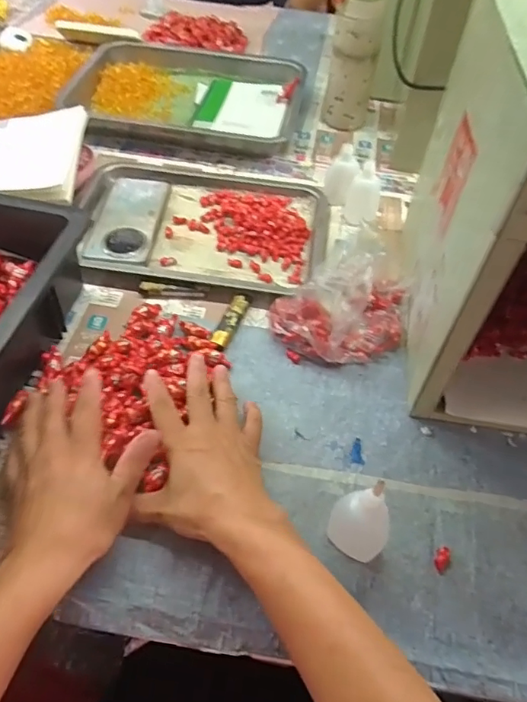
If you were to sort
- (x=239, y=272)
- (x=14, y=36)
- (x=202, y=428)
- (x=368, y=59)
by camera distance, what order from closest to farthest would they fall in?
1. (x=202, y=428)
2. (x=239, y=272)
3. (x=368, y=59)
4. (x=14, y=36)

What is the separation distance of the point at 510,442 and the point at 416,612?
7.31 inches

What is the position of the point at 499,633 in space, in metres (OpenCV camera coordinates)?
(0.173, 0.207, 0.378)

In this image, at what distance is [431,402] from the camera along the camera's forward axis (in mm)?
473

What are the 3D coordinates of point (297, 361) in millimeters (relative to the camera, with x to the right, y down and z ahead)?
(34, 10, 526)

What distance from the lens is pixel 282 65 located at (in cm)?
86.0

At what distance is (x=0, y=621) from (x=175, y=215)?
0.48m

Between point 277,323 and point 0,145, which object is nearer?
point 277,323

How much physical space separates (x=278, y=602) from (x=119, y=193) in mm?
529

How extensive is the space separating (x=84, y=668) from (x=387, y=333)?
856 millimetres

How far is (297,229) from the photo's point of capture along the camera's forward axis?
64.1 centimetres

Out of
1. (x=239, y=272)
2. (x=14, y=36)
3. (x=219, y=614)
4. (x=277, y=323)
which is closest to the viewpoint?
(x=219, y=614)

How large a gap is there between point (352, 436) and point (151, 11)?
957mm

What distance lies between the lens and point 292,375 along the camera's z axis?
1.689ft

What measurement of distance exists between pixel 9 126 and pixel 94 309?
0.32 metres

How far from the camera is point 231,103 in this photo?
835mm

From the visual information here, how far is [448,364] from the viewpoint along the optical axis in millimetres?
428

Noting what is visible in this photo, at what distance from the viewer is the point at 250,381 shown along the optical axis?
50.6 cm

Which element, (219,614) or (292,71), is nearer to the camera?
(219,614)

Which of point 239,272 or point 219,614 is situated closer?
point 219,614

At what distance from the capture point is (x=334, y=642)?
30.8 cm

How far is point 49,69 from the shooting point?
0.81m

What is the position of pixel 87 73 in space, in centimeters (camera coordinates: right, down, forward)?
(-27.4, -43.1, 80.4)
